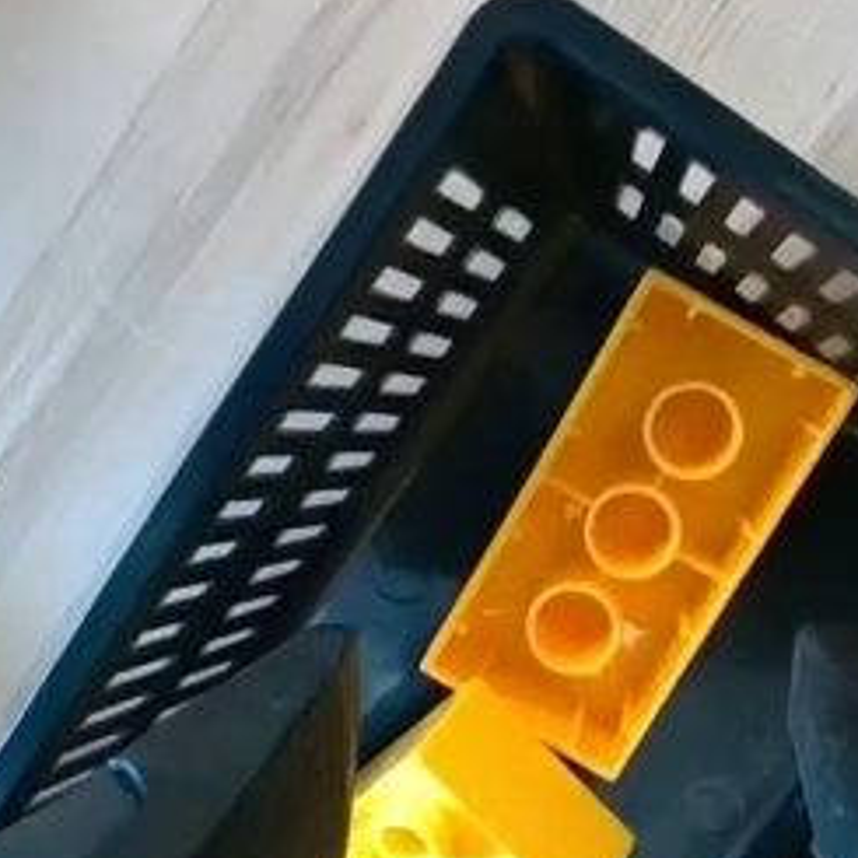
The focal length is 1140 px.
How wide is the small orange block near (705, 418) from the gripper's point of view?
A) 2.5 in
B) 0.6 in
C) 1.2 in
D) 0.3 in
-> C) 1.2 in
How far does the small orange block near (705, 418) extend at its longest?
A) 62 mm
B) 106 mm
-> A) 62 mm
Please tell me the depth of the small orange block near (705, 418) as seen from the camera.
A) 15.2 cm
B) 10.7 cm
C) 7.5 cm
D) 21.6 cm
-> A) 15.2 cm
